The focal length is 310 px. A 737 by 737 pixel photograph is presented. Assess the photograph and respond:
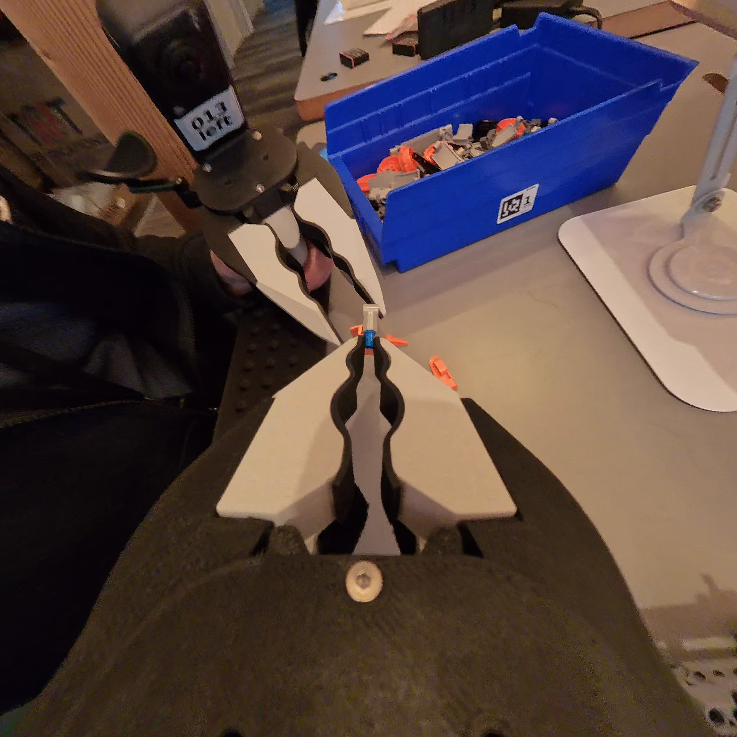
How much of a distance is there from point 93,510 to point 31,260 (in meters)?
0.181

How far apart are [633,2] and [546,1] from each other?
0.131 m

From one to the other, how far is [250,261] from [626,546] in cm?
29.9

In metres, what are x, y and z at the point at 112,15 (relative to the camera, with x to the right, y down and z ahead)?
(-0.105, -0.144, 0.126)

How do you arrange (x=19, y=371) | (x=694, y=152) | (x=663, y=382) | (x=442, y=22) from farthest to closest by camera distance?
(x=442, y=22) → (x=694, y=152) → (x=663, y=382) → (x=19, y=371)

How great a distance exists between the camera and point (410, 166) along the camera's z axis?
1.270 ft

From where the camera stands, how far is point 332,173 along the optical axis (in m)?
0.204

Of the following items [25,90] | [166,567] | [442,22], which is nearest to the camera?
[166,567]

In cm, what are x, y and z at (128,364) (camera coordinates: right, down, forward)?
(-22.0, -0.3, 28.4)

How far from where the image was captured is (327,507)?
0.229ft

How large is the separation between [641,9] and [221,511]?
0.822 m

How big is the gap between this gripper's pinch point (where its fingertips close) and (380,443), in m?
0.136

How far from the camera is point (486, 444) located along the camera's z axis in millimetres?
79

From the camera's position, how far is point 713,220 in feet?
0.948

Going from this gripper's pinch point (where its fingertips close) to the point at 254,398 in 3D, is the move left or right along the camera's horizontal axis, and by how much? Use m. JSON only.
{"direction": "left", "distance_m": 0.107}

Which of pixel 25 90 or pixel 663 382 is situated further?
pixel 25 90

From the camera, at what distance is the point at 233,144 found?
0.209 m

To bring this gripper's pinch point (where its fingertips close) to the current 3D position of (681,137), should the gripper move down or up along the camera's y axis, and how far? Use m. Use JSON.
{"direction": "up", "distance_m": 0.255}

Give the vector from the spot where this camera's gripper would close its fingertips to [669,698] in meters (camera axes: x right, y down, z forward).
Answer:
(0.040, 0.059, -0.111)

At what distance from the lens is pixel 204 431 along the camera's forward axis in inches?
11.69

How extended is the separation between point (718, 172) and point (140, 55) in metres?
0.418

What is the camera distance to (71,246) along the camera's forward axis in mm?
231

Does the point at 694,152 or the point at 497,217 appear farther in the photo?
the point at 694,152

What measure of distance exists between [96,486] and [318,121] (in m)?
0.666

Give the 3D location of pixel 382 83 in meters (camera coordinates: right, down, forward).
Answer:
(0.016, -0.334, 0.363)

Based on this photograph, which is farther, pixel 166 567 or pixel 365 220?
pixel 365 220

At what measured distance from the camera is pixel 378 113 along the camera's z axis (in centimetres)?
38.2
